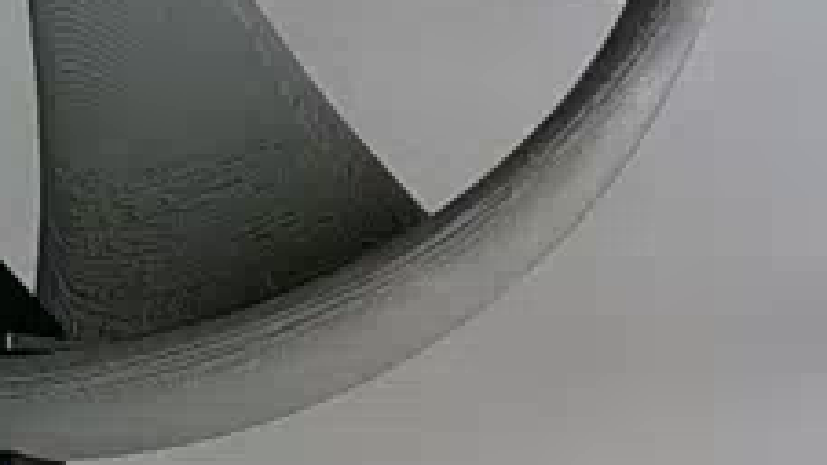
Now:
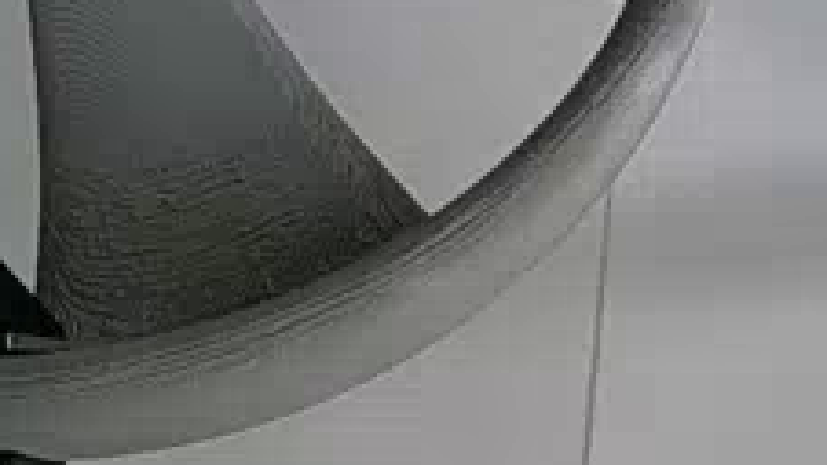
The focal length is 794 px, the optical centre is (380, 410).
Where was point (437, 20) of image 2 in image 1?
[746, 84]
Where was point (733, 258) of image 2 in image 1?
out of view
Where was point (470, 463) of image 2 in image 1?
out of view
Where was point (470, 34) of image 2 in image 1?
[779, 97]
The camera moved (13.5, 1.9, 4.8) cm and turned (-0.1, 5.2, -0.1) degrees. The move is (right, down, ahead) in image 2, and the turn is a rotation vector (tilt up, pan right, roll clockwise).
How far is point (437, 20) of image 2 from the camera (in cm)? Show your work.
In image 1: (746, 84)
Lens distortion: small
Corrected for the turn = (746, 84) rotated by (0.1, -5.2, 0.1) degrees = (663, 95)
Parallax in x = 663 − 437 = 226 px
Pixels from centre = 663 − 380 = 283 px
Depth = (focal length × move right − pixels from centre × move ahead) ÷ parallax = (794 × 13.5 − 283 × 4.8) ÷ 226 = (10719 − 1358.4) ÷ 226 = 9360.6 ÷ 226 = 41.4 cm
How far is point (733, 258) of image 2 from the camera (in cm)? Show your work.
In image 1: out of view, so can't triangulate
Depth by eye ≈ 36.8 cm
